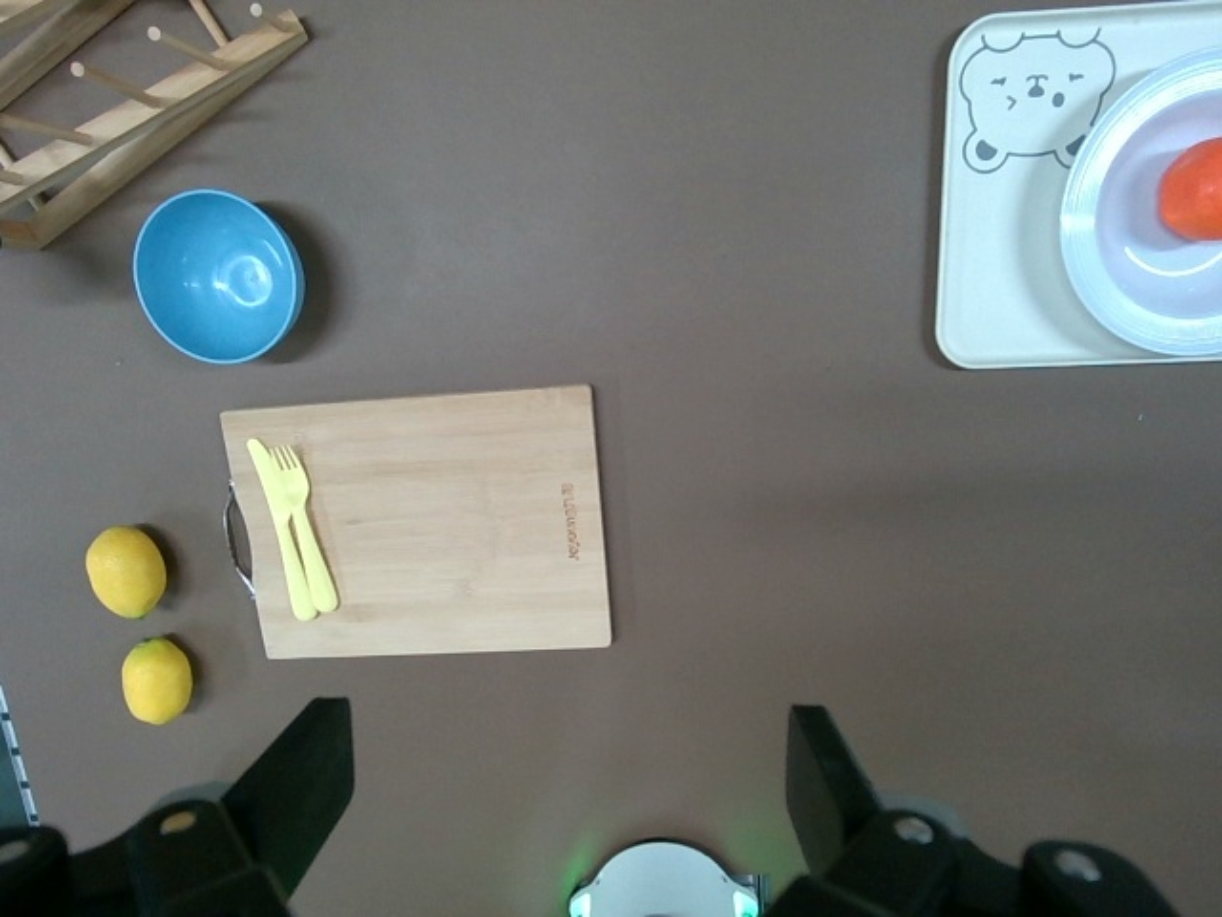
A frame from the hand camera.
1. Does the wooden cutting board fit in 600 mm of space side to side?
Yes.
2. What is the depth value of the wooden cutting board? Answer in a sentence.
The estimated depth of the wooden cutting board from the camera is 658 mm.
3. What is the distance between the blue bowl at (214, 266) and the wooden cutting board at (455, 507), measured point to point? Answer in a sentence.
The blue bowl at (214, 266) and the wooden cutting board at (455, 507) are 286 mm apart.
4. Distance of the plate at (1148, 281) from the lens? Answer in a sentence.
By my estimate, the plate at (1148, 281) is 593 mm from the camera.
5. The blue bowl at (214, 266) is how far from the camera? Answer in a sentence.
The range from the camera to the blue bowl at (214, 266) is 619 mm.
